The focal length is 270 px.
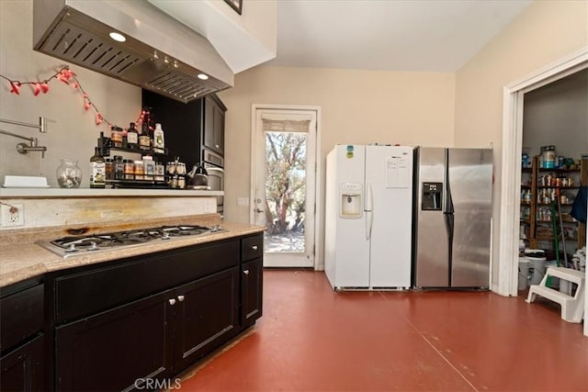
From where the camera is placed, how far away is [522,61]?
2.95m

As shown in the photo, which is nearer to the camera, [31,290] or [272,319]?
[31,290]

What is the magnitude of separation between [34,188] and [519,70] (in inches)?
170

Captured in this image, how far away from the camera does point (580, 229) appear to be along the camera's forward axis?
3.84 metres

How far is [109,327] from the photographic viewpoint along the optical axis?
125cm

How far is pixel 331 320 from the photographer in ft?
8.16

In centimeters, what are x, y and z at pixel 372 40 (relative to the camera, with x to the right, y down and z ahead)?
(96, -190, 337)

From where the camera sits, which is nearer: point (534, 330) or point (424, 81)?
point (534, 330)

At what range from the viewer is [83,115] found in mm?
2305

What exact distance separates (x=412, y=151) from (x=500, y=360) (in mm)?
2232

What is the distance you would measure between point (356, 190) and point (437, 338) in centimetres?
168

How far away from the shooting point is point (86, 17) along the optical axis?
1.24 m

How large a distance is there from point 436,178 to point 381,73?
1879 mm

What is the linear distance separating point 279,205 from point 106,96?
244cm

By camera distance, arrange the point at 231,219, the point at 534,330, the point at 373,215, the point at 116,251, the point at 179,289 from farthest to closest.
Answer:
1. the point at 231,219
2. the point at 373,215
3. the point at 534,330
4. the point at 179,289
5. the point at 116,251

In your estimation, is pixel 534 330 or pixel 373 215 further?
pixel 373 215

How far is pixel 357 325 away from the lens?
2404 millimetres

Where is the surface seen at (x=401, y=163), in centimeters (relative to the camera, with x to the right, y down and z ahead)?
(129, -39, 331)

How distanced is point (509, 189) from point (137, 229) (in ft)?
12.4

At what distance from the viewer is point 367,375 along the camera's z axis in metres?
1.72

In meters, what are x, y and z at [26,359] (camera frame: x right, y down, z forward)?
(-0.93, 0.57, 0.95)

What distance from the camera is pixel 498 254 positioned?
3242 mm

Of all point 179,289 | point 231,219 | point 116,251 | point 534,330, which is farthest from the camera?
point 231,219
